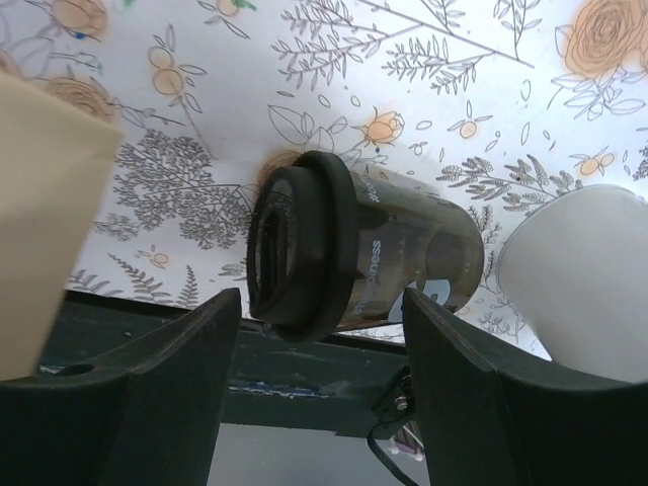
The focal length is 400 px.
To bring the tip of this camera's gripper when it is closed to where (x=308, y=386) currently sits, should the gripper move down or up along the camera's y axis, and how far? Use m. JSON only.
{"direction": "down", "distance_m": 0.099}

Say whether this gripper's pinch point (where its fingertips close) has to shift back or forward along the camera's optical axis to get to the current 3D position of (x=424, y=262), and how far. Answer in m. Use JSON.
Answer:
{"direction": "forward", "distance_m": 0.028}

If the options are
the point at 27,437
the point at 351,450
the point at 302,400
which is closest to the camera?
the point at 27,437

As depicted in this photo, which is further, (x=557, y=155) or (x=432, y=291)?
(x=557, y=155)

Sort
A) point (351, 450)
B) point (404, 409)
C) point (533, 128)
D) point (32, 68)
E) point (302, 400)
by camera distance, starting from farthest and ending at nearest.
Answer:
point (351, 450), point (404, 409), point (302, 400), point (533, 128), point (32, 68)

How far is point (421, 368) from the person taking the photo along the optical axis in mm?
123

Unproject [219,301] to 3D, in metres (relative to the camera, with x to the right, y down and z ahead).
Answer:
(-0.034, 0.017, 0.129)

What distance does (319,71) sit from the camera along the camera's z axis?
0.18 meters

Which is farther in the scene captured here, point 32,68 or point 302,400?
point 302,400

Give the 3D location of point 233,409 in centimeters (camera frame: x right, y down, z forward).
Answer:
(-7.8, 13.9, 33.9)

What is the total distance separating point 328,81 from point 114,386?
0.16 m

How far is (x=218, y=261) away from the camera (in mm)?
242

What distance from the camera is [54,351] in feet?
0.88

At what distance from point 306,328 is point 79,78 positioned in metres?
0.14

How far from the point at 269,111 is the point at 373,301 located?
0.335 ft

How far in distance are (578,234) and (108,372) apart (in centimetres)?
25.0

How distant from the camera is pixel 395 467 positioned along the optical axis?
332 mm

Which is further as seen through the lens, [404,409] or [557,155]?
[404,409]

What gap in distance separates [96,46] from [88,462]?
0.17m

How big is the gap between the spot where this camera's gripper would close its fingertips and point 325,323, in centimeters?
1.6

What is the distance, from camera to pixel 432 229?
18.2 centimetres

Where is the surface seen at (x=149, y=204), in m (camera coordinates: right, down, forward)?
(-0.093, -0.023, 0.211)

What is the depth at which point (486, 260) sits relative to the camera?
10.87 inches

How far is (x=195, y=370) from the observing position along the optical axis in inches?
3.97

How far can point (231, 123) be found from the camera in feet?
0.63

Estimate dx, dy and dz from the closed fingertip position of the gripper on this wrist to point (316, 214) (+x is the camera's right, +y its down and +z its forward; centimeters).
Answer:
(-0.2, -3.2, 0.3)

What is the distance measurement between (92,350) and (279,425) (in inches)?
7.00
